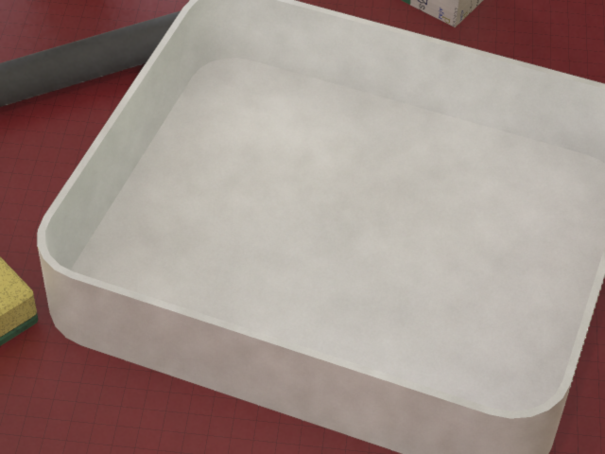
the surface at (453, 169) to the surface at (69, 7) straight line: 27.7 centimetres
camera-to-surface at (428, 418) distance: 67.5 centimetres
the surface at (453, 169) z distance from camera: 82.8 centimetres
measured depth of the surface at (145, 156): 82.9 centimetres
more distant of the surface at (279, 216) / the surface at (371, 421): the surface at (279, 216)
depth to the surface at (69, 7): 91.7 centimetres
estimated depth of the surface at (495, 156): 83.6 centimetres
